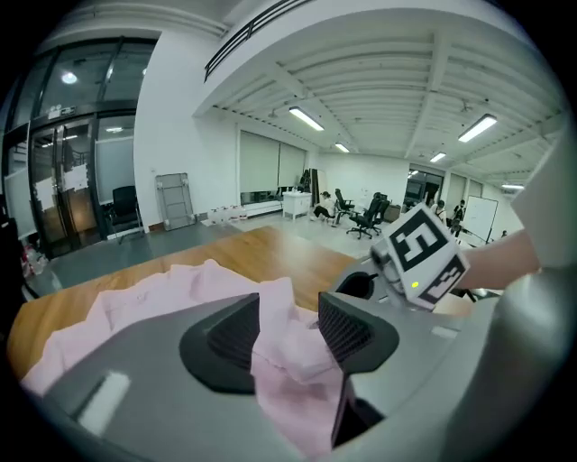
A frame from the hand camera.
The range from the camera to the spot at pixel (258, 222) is 147.9 inches.
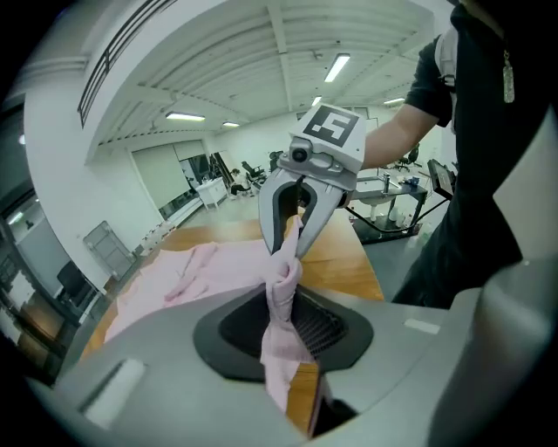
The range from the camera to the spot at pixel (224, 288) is 12.5 inches.
